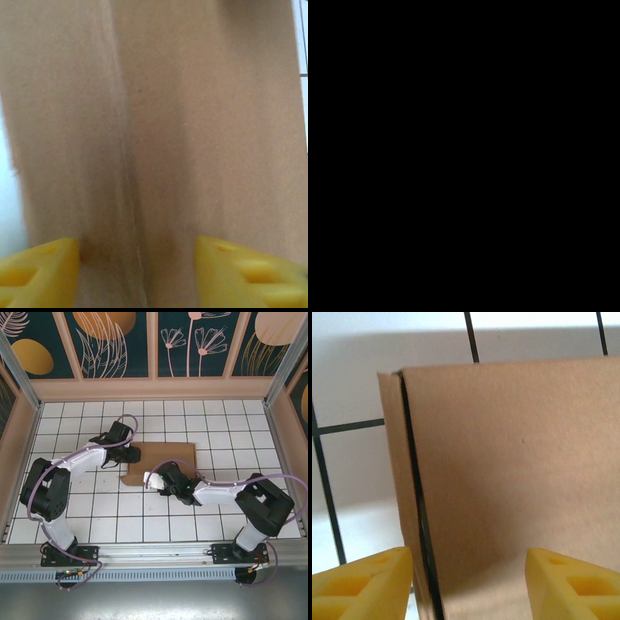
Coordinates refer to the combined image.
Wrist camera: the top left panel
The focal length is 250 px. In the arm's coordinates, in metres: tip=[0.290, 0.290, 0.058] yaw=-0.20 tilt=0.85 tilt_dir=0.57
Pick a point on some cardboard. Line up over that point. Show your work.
Cardboard: pixel (182, 128)
Spot straight below the gripper: (128, 247)
Error right in the image ≈ 0.021 m
Error up in the image ≈ 0.047 m
Image right, in the arm's axes = (cos(yaw), sin(yaw)) = (cos(-0.20), sin(-0.20)) = (0.980, -0.199)
Image up, in the arm's axes = (-sin(yaw), cos(yaw)) = (0.199, 0.980)
Move = error right × image right + error up × image up = 0.021 × (0.980, -0.199) + 0.047 × (0.199, 0.980) = (0.030, 0.042) m
Goal = tip + move = (0.290, 0.290) + (0.030, 0.042) = (0.320, 0.332) m
Distance to move = √(0.030² + 0.042²) = 0.052 m
Already lined up (within 0.02 m)? 0.052 ≥ 0.02, so no
